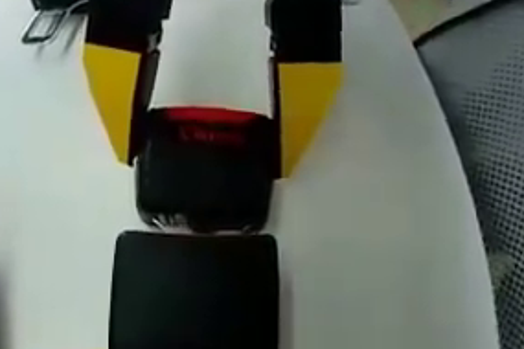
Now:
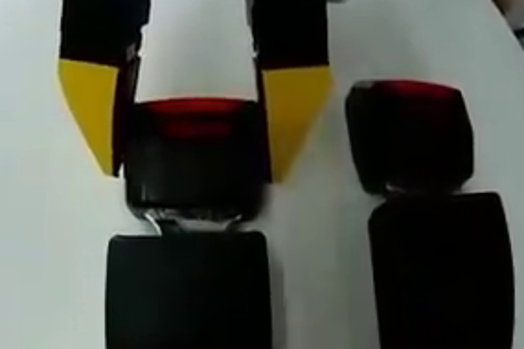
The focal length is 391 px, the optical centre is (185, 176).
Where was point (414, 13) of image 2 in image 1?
hidden
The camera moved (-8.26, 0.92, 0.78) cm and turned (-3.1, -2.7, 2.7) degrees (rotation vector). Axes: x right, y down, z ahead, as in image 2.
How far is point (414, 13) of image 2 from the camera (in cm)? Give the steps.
Same point in image 1: hidden, so can't triangulate
Depth ≈ 19.5 cm
